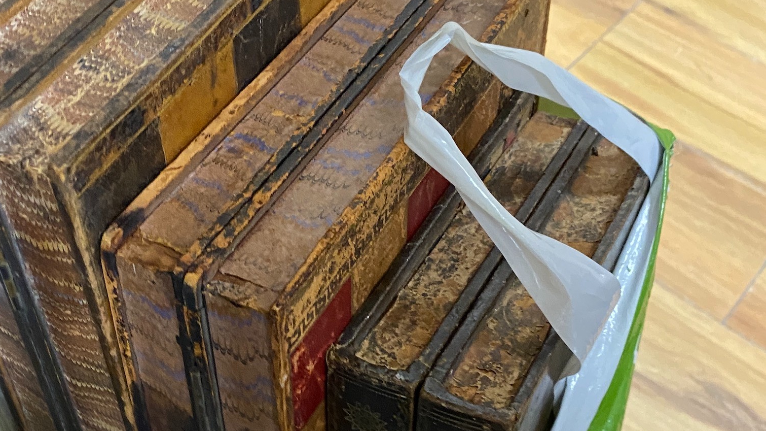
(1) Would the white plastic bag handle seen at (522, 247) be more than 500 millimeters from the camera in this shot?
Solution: Yes
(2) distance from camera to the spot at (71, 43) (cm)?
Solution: Approx. 64.9 centimeters
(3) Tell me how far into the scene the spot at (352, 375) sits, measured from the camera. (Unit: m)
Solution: Approx. 0.655 meters
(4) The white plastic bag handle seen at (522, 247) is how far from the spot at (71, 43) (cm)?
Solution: Approx. 19.9 centimeters
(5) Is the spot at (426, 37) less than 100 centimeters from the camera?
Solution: Yes
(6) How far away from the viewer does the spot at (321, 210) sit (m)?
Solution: Approx. 0.639 meters
